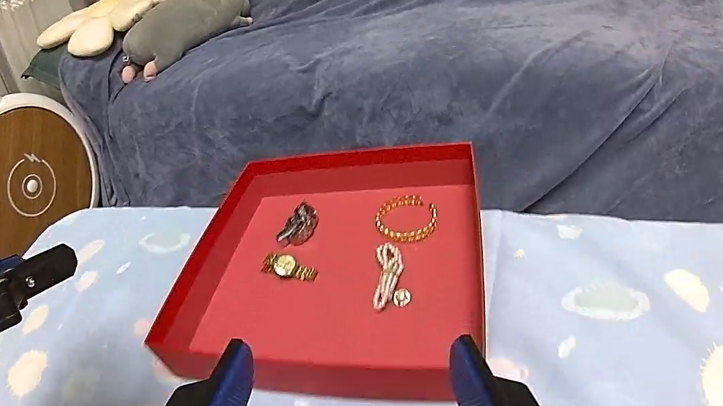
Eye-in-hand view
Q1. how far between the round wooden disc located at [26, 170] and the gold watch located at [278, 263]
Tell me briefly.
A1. My estimate is 988 mm.

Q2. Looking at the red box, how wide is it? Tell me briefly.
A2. It measures about 251 mm.

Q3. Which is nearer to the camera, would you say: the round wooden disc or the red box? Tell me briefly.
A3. That would be the red box.

